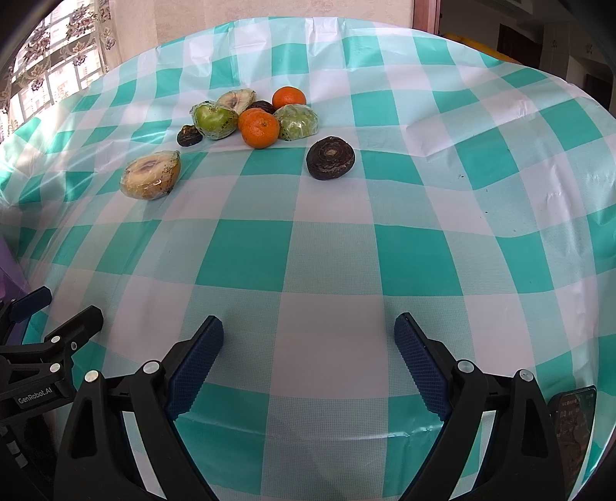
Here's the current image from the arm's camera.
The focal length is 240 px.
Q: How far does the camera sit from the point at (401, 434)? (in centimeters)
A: 8.3 centimeters
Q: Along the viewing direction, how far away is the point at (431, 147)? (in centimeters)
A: 22.2 centimeters
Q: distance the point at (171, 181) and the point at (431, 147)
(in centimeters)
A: 27.3 centimeters
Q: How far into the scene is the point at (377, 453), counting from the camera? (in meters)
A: 0.079 meters
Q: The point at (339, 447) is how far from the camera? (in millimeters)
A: 82 millimeters
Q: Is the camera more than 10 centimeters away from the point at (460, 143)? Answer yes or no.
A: Yes
